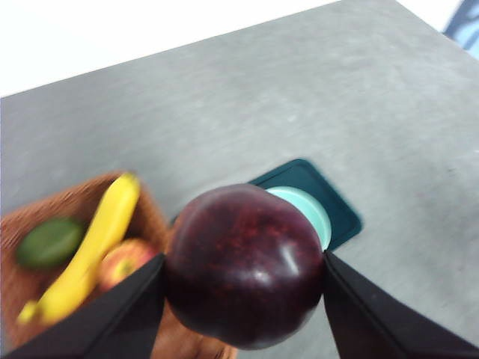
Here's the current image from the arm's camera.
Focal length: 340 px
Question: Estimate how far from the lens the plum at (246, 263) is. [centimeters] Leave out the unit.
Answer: 9.9

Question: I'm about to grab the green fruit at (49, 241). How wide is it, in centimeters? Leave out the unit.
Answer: 5.4

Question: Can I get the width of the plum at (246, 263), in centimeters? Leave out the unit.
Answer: 5.1

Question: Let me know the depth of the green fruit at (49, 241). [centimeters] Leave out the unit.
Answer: 40.6

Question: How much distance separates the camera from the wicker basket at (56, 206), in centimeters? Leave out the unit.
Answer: 43.1

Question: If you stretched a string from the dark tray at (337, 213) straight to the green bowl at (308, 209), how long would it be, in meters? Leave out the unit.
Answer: 0.079

